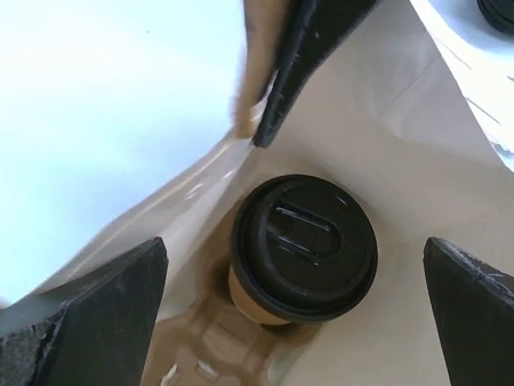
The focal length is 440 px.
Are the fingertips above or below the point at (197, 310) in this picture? above
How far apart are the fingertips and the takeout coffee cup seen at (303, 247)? approx. 108 millimetres
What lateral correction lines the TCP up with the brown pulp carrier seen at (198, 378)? 75 millimetres left
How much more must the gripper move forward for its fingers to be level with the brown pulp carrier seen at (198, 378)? approx. 24 millimetres
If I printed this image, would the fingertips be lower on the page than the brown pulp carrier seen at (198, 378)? no
